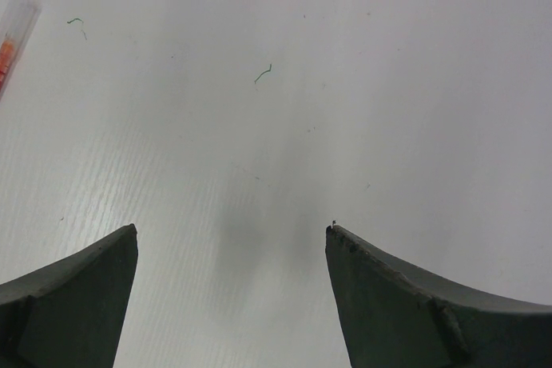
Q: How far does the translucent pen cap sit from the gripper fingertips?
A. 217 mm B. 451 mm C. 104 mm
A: A.
